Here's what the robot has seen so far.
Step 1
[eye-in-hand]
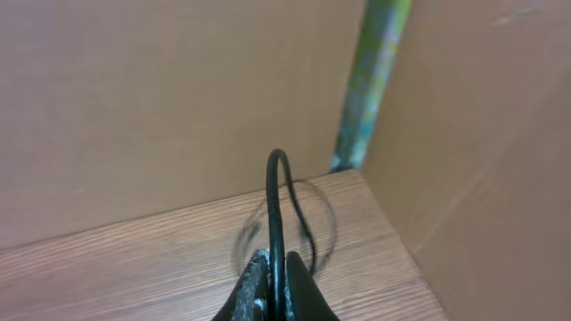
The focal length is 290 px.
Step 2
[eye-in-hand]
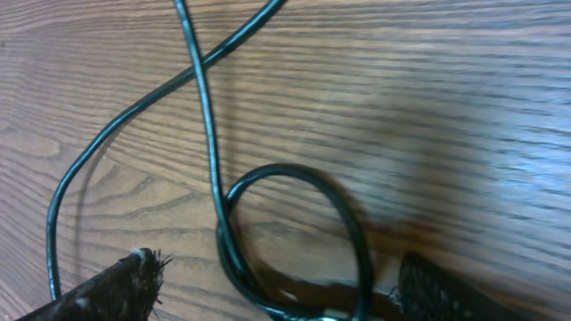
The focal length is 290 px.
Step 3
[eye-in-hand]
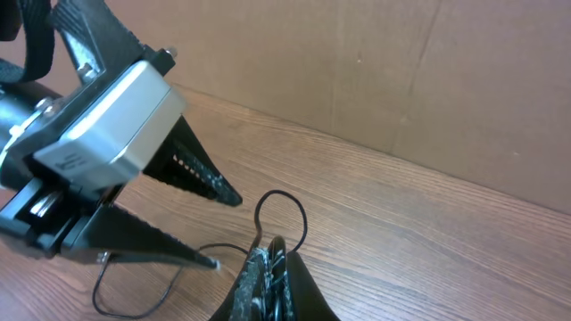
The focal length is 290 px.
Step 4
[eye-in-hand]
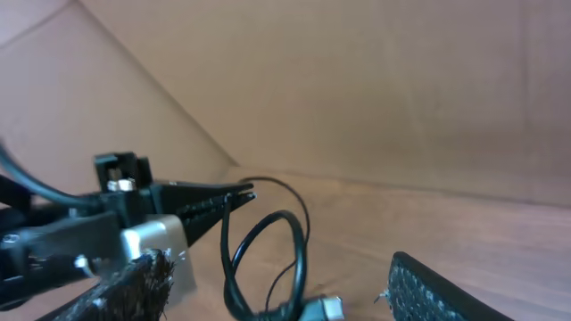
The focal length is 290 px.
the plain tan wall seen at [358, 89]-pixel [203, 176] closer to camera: plain tan wall seen at [358, 89]
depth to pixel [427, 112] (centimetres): 43.5
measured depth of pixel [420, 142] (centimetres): 49.2
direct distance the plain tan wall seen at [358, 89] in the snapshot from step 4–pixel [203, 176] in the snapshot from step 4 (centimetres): 71.8
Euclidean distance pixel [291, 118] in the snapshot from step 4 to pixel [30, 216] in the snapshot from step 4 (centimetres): 50.2
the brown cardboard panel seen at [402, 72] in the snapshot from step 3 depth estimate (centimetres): 48.7
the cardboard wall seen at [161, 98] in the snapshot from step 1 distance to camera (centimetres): 39.9
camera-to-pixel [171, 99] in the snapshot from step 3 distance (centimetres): 11.5
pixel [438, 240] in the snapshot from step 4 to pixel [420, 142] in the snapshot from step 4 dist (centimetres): 18.3
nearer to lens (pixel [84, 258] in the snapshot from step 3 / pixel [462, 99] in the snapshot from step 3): pixel [84, 258] in the snapshot from step 3
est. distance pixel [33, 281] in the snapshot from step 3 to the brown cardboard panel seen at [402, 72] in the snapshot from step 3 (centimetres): 81.3
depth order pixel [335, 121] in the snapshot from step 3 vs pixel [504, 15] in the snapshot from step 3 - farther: pixel [335, 121] in the snapshot from step 3
